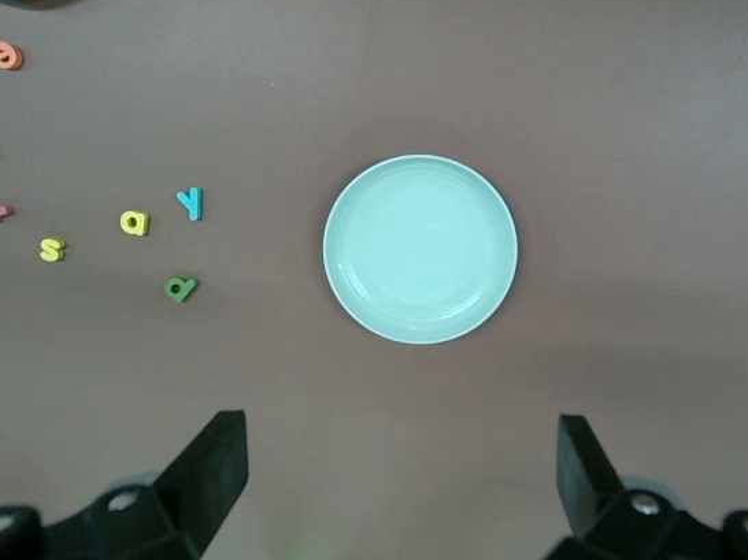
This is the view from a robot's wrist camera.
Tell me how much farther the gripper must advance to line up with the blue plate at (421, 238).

Something like 39.9cm.

